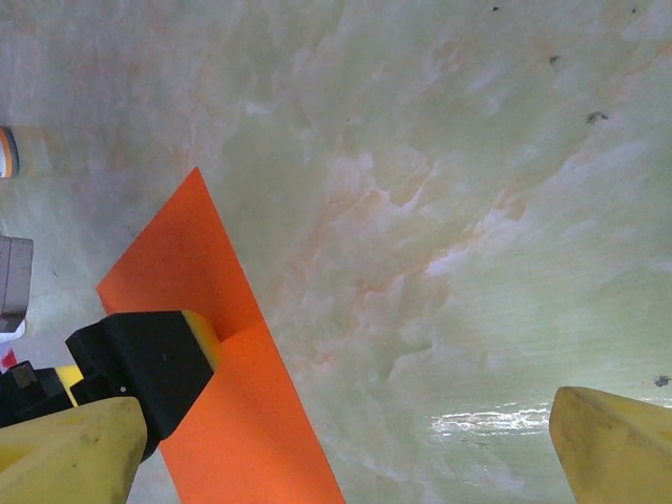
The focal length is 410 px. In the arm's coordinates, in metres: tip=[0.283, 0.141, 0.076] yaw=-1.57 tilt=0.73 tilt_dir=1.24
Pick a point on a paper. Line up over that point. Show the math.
Paper: pixel (236, 420)
Spot straight below the gripper: (464, 325)
Error right in the image ≈ -0.138 m
Error up in the image ≈ -0.094 m
Image right, in the arm's axes = (cos(yaw), sin(yaw)) = (cos(-1.57), sin(-1.57)) = (0.001, -1.000)
Image up, in the arm's axes = (-sin(yaw), cos(yaw)) = (1.000, 0.001)
Move = error right × image right + error up × image up = -0.138 × (0.001, -1.000) + (-0.094) × (1.000, 0.001) = (-0.094, 0.138) m
Target = tip + move = (0.283, 0.141) + (-0.094, 0.138) = (0.189, 0.279) m
Length of the move = √((-0.094)² + 0.138²) = 0.167 m
Lined up already (within 0.02 m)? 0.167 ≥ 0.02, so no
